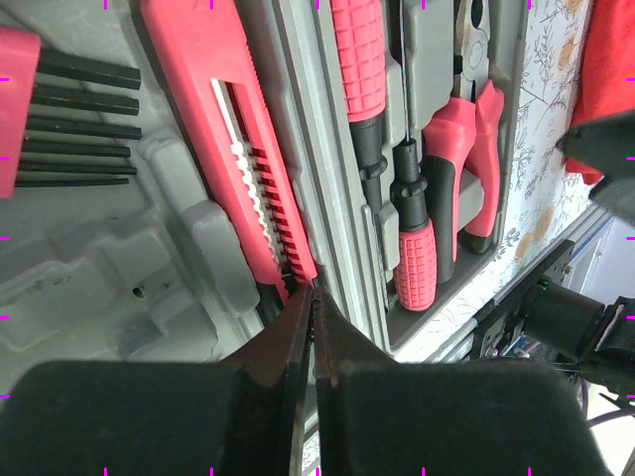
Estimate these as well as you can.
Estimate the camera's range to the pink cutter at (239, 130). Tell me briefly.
Roughly 107 millimetres.

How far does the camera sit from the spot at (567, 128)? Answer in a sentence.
That's 322 millimetres.

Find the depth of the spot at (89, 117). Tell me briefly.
About 95 millimetres from the camera.

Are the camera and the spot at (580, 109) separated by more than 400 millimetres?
no

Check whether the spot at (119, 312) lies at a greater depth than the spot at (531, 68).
no

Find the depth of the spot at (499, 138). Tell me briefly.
Looks like 203 millimetres.

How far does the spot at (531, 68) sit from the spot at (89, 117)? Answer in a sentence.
It's about 255 millimetres.

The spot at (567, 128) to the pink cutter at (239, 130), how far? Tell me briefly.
322 millimetres or so.

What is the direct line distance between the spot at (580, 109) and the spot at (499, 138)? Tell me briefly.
170 millimetres or so.

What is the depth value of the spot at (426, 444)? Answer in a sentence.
The camera is 30 millimetres from the spot at (426, 444).

